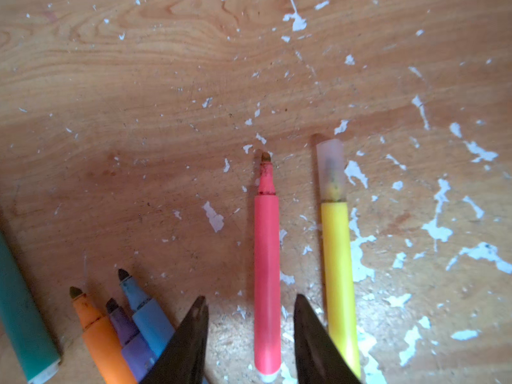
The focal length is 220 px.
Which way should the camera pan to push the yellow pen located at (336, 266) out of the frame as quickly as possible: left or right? Left.
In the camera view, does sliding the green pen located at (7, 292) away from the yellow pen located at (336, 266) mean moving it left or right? Left.
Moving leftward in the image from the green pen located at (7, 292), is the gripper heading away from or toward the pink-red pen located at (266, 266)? Away from.
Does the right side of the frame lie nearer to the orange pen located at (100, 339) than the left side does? No.
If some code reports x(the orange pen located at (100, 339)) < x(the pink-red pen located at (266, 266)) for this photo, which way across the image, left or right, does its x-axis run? Right.
